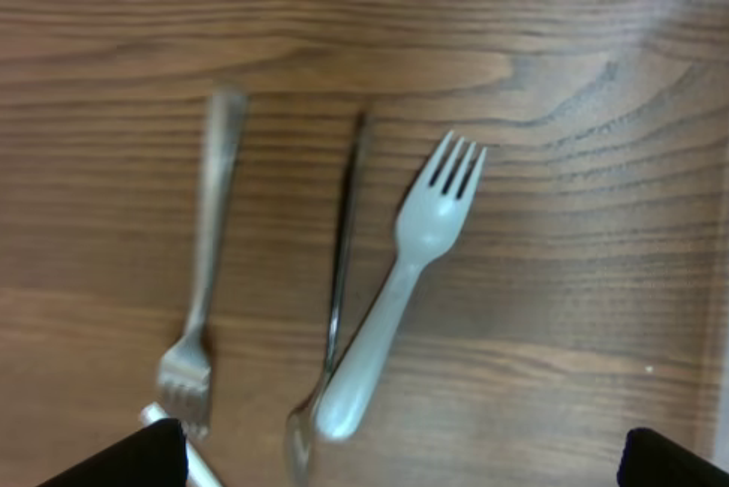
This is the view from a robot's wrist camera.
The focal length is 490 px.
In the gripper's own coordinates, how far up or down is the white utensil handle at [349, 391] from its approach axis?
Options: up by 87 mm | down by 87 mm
down by 87 mm
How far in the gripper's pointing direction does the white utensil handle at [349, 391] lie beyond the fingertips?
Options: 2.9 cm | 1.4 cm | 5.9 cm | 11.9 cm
11.9 cm
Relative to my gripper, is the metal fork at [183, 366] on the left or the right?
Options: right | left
left
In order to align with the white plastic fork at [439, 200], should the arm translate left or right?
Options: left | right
right
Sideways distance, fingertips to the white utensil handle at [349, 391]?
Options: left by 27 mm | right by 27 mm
left by 27 mm
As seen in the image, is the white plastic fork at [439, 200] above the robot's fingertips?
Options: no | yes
yes
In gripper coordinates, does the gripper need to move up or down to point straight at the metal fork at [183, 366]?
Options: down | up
down
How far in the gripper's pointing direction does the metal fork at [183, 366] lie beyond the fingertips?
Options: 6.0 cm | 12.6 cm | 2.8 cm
12.6 cm
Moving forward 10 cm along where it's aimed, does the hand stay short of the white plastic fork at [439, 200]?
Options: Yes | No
Yes
